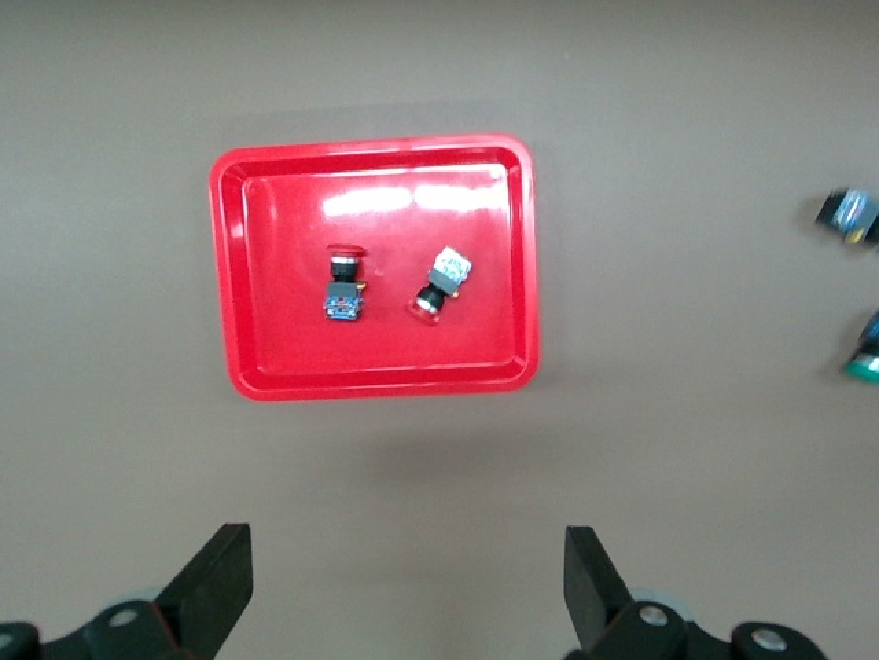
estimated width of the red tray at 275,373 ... 33.2 cm.
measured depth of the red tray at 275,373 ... 60.3 cm.
